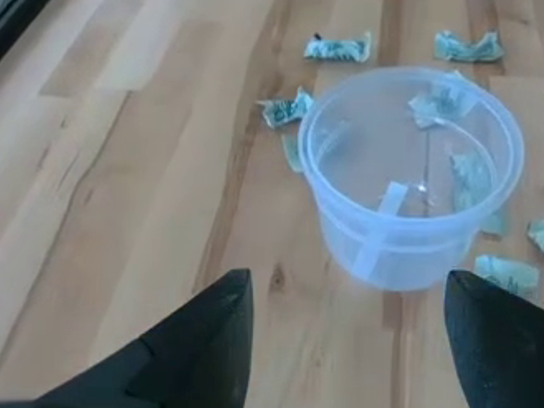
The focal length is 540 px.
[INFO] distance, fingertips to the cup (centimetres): 24
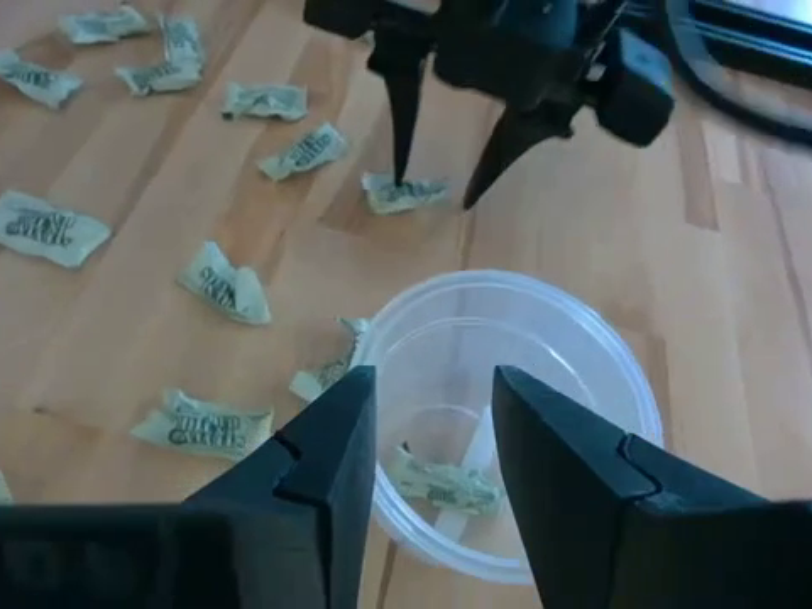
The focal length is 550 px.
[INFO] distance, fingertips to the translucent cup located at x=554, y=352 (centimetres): 12
